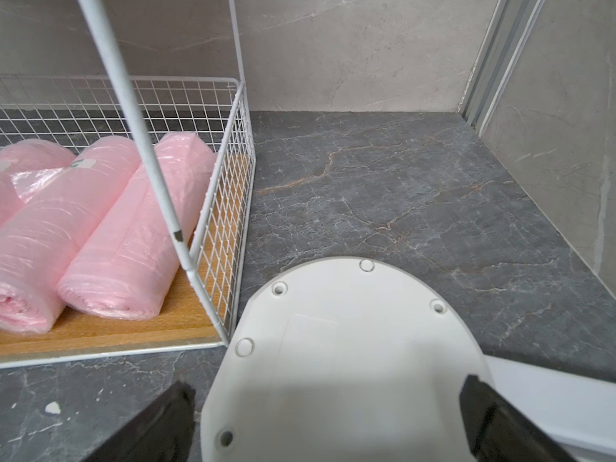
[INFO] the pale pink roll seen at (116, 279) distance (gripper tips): 14 cm
